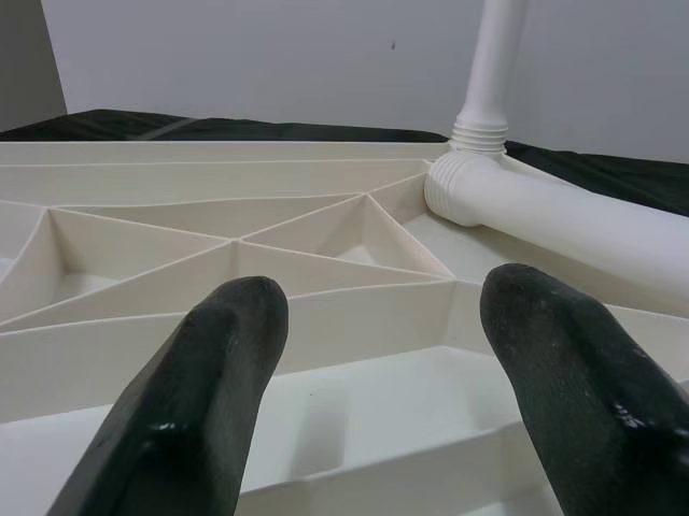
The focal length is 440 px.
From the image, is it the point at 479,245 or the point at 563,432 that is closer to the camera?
the point at 563,432

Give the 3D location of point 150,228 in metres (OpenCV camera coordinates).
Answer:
(-0.091, -0.014, 0.202)

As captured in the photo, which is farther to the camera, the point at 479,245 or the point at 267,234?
the point at 479,245

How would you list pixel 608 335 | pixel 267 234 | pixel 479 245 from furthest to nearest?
1. pixel 479 245
2. pixel 267 234
3. pixel 608 335

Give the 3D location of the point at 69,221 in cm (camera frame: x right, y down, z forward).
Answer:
(-13.2, -1.8, 20.8)

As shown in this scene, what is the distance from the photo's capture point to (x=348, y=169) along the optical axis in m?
0.316

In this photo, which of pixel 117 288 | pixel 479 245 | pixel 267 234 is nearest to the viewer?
pixel 117 288

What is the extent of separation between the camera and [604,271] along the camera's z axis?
8.60 inches

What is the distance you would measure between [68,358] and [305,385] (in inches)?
3.12

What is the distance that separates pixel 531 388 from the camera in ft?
0.269

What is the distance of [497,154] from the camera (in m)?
0.377

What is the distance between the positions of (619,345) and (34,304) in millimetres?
203

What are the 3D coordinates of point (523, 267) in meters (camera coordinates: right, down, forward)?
(0.039, 0.002, 0.097)

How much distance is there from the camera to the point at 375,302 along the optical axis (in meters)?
0.170

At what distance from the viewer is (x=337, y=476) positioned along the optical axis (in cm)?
10.0

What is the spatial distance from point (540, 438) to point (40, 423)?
149 mm

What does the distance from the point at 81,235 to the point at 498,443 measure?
0.663ft

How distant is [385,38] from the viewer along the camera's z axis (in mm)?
584

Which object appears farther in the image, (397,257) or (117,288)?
(397,257)

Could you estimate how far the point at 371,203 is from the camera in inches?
9.96

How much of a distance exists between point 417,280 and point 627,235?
4.14 inches

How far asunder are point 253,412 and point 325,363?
0.297 ft

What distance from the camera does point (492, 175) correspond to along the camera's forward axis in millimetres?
266
